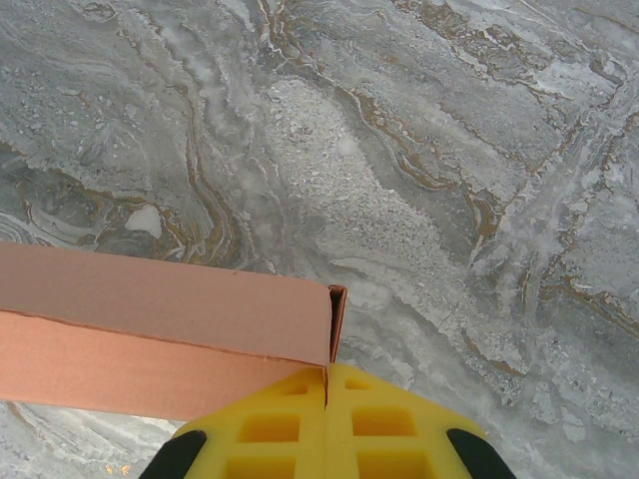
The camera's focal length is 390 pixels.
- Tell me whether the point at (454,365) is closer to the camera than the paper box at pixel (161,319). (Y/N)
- N
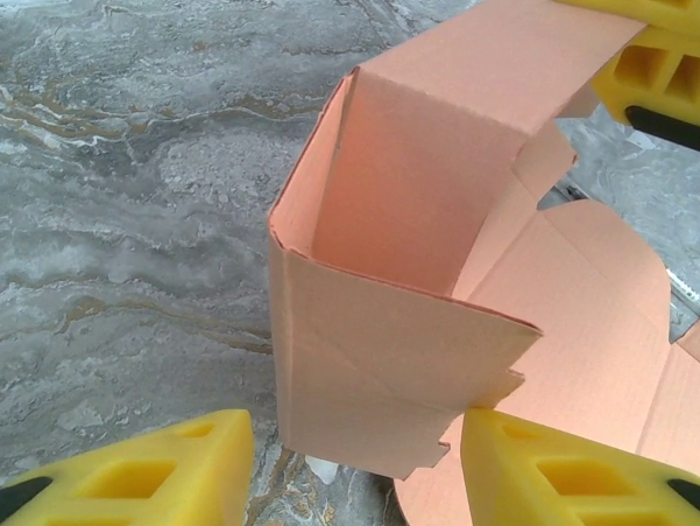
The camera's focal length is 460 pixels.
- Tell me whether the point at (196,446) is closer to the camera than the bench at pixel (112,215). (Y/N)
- Y
